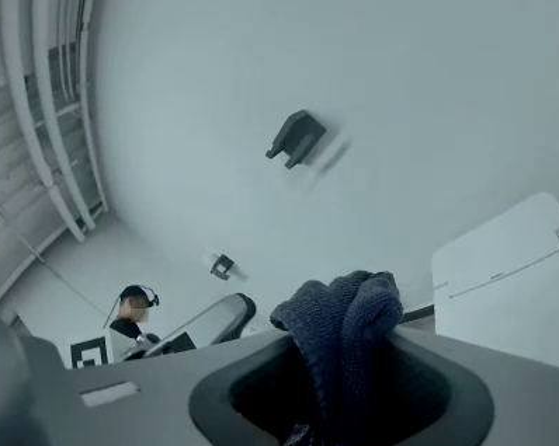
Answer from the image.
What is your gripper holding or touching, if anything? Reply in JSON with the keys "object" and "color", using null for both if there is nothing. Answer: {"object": "cloth", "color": "dark blue"}
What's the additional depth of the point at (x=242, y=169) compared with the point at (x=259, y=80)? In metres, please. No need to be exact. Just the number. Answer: 0.28
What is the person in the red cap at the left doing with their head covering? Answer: The person's cap is dark, not red, and they are simply wearing it on their head.
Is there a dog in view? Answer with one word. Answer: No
